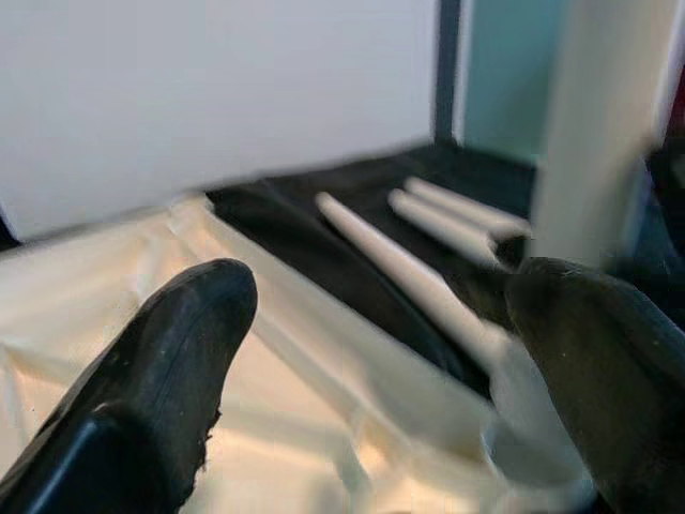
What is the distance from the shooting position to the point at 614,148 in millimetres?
155

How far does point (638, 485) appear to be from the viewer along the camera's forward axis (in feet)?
0.211

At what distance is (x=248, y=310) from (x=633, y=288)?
74 millimetres

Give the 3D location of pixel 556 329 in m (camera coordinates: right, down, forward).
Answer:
(0.040, 0.014, 0.084)

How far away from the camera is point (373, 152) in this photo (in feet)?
2.661

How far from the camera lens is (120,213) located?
0.590 metres

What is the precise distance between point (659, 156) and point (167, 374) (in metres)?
0.164

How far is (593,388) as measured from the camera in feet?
0.242

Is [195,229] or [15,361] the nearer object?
[15,361]

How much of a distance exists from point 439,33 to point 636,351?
0.866m

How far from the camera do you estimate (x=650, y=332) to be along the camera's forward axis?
6.5cm

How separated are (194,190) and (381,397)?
0.476 metres

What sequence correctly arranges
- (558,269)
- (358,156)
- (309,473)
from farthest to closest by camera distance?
(358,156) > (309,473) > (558,269)

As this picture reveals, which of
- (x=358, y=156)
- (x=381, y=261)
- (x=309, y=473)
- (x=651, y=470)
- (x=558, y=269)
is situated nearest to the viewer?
(x=651, y=470)

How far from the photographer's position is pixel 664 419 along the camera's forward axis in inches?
2.37

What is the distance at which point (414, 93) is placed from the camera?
2.681 ft

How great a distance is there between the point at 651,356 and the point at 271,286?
342mm

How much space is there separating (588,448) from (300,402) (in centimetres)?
21.5

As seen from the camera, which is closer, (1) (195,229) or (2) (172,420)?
(2) (172,420)

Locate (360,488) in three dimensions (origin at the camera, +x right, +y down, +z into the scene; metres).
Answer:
(0.006, 0.116, 0.218)

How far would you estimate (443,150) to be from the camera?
883mm

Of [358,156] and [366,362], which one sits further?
[358,156]

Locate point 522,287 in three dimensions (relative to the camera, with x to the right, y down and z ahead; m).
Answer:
(0.039, 0.007, 0.096)
